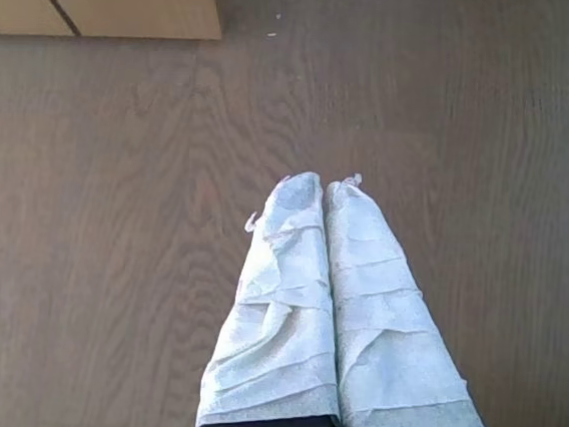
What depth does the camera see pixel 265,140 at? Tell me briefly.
Measured from the camera, pixel 265,140 is 28.3 inches away.
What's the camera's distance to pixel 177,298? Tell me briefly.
The estimated depth of pixel 177,298 from the camera is 27.0 inches.
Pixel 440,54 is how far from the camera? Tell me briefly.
The camera sees pixel 440,54 at a depth of 29.1 inches.
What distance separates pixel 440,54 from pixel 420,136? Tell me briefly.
The distance separating pixel 440,54 and pixel 420,136 is roughly 3.9 inches.
